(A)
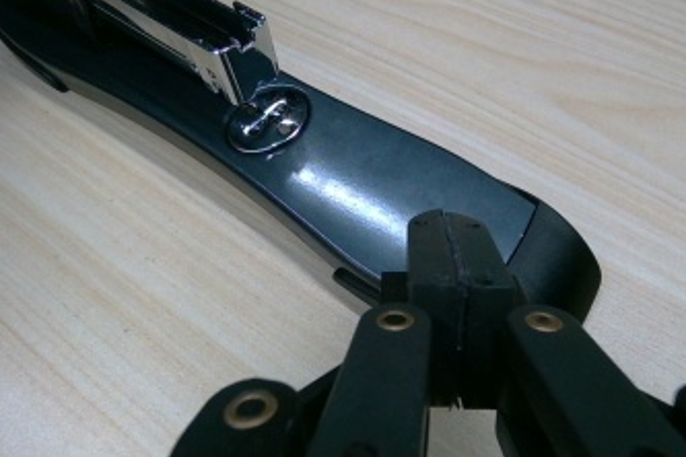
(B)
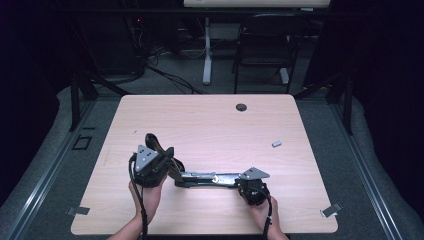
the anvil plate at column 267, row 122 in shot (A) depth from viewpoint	5.2 in
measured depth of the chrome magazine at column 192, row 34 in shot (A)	4.8 in
